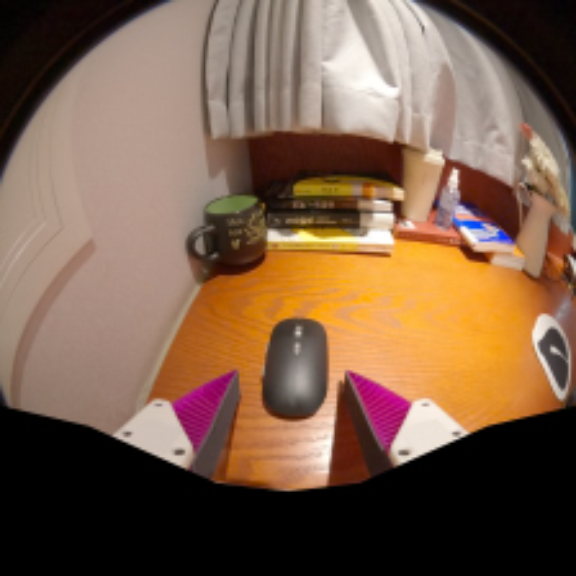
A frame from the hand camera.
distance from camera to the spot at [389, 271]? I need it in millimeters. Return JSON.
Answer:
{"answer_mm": 322}
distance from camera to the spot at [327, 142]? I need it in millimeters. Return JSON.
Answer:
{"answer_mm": 429}
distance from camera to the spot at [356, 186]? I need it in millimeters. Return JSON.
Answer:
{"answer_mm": 359}
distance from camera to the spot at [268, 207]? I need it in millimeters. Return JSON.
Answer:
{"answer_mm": 382}
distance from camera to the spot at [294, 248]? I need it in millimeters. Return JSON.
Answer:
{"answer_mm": 367}
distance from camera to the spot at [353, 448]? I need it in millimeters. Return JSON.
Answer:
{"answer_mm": 148}
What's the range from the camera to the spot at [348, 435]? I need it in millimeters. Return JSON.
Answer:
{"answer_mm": 159}
